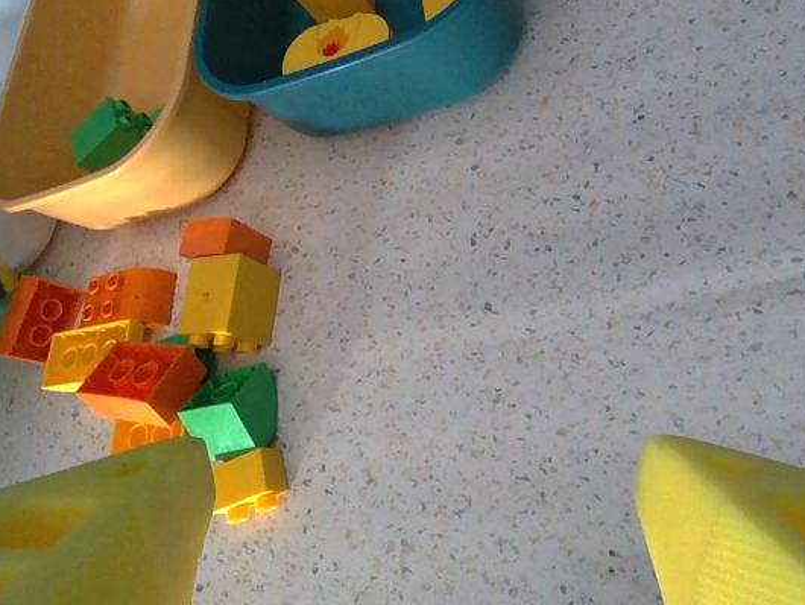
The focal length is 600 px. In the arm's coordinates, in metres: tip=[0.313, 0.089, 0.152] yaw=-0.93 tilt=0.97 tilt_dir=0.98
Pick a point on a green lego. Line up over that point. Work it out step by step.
Green lego: at (231, 414)
Where the gripper would land: (596, 494)
Gap right in the image ≈ -0.144 m
Gap up in the image ≈ 0.034 m
Image right, in the arm's axes = (cos(yaw), sin(yaw)) = (cos(-0.93), sin(-0.93)) = (0.598, -0.802)
Image up, in the arm's axes = (-sin(yaw), cos(yaw)) = (0.802, 0.598)
Move = gap right × image right + gap up × image up = -0.144 × (0.598, -0.802) + 0.034 × (0.802, 0.598) = (-0.059, 0.136) m
New position = tip + move = (0.313, 0.089) + (-0.059, 0.136) = (0.254, 0.225) m
Distance to move = √((-0.059)² + 0.136²) = 0.148 m
Already lined up (within 0.02 m)? 0.148 ≥ 0.02, so no
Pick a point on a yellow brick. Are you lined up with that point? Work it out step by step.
Yellow brick: at (79, 350)
Where the gripper would land: (596, 494)
Gap right in the image ≈ -0.266 m
Gap up in the image ≈ 0.077 m
Image right, in the arm's axes = (cos(yaw), sin(yaw)) = (cos(-0.93), sin(-0.93)) = (0.598, -0.802)
Image up, in the arm's axes = (-sin(yaw), cos(yaw)) = (0.802, 0.598)
Move = gap right × image right + gap up × image up = -0.266 × (0.598, -0.802) + 0.077 × (0.802, 0.598) = (-0.097, 0.259) m
New position = tip + move = (0.313, 0.089) + (-0.097, 0.259) = (0.216, 0.348) m
Distance to move = √((-0.097)² + 0.259²) = 0.277 m
Lined up (within 0.02 m)? 0.277 ≥ 0.02, so no
